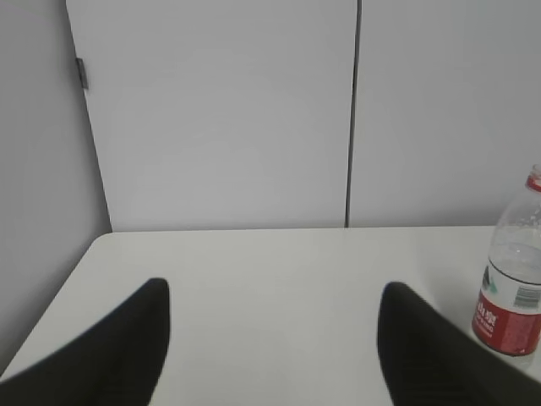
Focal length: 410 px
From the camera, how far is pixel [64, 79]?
Roughly 56.8 cm.
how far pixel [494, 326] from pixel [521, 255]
I'd say 7.9 cm.
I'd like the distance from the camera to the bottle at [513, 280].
Roughly 37.4 cm.
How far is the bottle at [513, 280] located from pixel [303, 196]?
About 35.6 cm.
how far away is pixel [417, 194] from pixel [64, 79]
approx 55.6 cm
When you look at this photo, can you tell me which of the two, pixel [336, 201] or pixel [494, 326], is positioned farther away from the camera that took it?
I think pixel [336, 201].
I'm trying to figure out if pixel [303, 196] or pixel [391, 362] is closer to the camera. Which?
Pixel [391, 362] is nearer.
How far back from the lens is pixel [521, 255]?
Approximately 37.1 cm.
